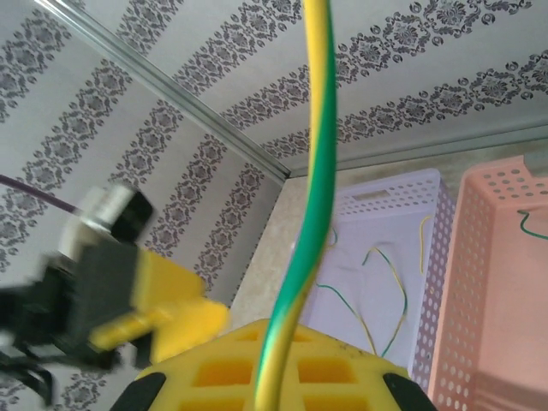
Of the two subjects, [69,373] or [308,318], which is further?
[69,373]

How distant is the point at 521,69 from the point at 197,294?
48.1 cm

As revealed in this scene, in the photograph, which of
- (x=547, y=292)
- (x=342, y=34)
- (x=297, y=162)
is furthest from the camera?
(x=297, y=162)

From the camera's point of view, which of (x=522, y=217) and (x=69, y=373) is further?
(x=69, y=373)

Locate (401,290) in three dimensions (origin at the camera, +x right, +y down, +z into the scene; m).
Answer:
(0.186, 0.120, 0.493)

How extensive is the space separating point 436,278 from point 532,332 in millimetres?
104

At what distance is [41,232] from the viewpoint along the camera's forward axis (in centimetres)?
64.5

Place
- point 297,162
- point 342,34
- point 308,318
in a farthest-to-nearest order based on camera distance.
point 297,162 > point 308,318 > point 342,34

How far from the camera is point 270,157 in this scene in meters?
0.922

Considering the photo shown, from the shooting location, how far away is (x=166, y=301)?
7.14 inches

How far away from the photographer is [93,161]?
0.701 metres

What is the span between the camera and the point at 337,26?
475 millimetres

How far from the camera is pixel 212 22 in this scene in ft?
1.848

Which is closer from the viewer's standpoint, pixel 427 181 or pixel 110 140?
pixel 427 181

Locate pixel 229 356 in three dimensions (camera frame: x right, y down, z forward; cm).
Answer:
(-0.9, 3.1, 7.1)

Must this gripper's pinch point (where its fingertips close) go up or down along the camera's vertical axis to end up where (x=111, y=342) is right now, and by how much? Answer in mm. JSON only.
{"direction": "down", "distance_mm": 41}

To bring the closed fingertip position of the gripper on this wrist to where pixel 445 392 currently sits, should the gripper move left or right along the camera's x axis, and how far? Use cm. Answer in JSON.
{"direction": "right", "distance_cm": 17.0}

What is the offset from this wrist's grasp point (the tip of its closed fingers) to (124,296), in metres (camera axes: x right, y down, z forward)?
(-0.079, 0.011, 0.082)

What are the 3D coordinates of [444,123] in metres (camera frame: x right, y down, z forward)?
(0.285, -0.142, 0.558)

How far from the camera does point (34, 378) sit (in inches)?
8.71

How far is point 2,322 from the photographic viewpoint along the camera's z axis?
20.6 cm

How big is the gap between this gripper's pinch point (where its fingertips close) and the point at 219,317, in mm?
167

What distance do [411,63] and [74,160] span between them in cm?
64.6

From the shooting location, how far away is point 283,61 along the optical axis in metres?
0.581

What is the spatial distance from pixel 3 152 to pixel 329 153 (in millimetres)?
761

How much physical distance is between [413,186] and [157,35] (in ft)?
1.808

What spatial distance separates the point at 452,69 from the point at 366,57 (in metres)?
0.120
